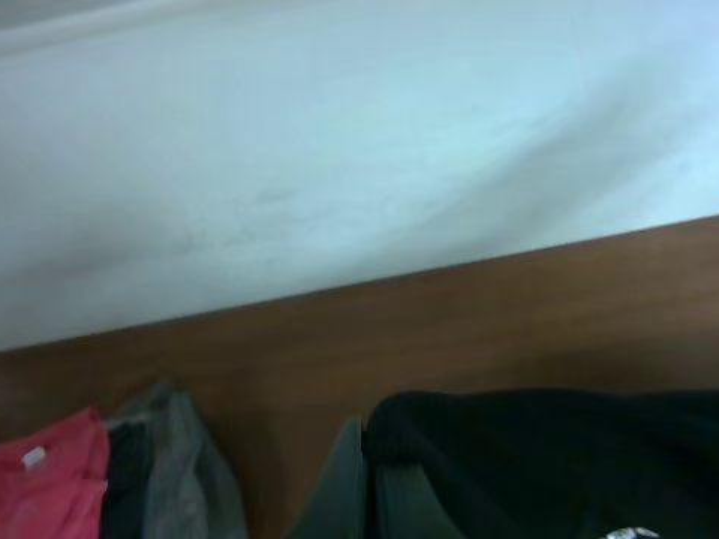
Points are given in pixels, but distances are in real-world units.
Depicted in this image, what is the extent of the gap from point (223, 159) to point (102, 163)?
0.114 metres

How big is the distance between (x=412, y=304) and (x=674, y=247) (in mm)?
335

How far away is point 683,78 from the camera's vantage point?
0.454 m

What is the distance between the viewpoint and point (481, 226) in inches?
23.05

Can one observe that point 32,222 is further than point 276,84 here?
Yes

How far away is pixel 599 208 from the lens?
22.79 inches

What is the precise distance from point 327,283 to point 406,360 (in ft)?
0.493

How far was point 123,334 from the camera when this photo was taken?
2.173 ft

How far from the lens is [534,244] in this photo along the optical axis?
61.8 centimetres

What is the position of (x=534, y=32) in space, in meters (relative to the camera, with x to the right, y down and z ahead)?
(0.150, -0.203, 0.409)

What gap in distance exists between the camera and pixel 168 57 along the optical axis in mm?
402

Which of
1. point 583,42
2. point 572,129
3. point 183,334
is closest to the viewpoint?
point 583,42

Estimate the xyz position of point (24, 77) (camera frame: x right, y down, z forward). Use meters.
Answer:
(-0.273, -0.157, 0.404)

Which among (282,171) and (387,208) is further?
(387,208)

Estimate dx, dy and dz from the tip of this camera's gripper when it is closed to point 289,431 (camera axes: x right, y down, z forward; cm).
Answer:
(-7.8, 14.4, 43.8)

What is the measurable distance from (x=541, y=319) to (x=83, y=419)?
48.2 cm

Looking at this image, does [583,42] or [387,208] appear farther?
[387,208]

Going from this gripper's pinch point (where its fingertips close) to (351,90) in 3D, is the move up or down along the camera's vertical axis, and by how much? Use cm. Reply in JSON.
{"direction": "up", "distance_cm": 19.5}

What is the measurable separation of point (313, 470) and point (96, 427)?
0.684 feet

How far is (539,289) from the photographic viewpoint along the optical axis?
1.924 feet

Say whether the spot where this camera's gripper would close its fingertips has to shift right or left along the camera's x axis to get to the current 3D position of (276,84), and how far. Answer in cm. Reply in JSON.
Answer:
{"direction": "left", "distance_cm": 7.5}

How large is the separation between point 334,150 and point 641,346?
1.285ft

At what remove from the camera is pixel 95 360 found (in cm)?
64.4

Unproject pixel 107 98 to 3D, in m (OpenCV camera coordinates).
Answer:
(-0.216, -0.147, 0.423)

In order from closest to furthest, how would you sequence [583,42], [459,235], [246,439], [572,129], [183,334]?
1. [583,42]
2. [572,129]
3. [246,439]
4. [459,235]
5. [183,334]

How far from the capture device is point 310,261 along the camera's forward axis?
60.3 centimetres

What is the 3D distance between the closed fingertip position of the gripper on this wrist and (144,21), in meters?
0.400
